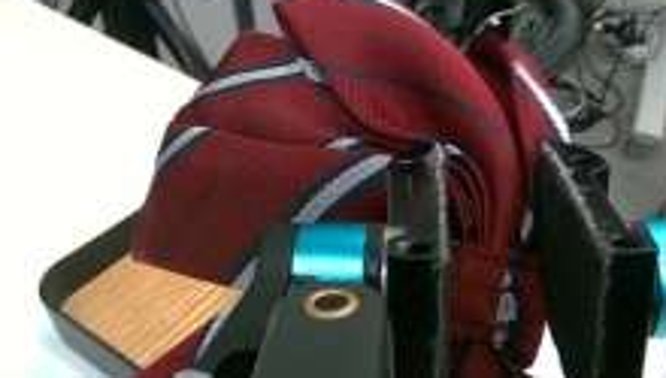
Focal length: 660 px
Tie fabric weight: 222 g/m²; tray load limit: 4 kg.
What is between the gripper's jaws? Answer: Part of a dark red striped necktie is between the jaws.
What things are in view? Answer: In view are a red striped necktie, a black-rimmed tray with a wood-look base, a white table surface, a black gripper with turquoise parts, and some cables in the background.
How far does the tray near (146, 303) lie from the point of view of this shot? (Unit: millimeters) Tell me briefly. Answer: 316mm or so.
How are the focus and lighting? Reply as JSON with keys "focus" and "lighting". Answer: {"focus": "slightly soft", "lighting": "bright on the left, darker in the background"}
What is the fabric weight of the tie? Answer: The tie's fabric weight is 222 g/m².
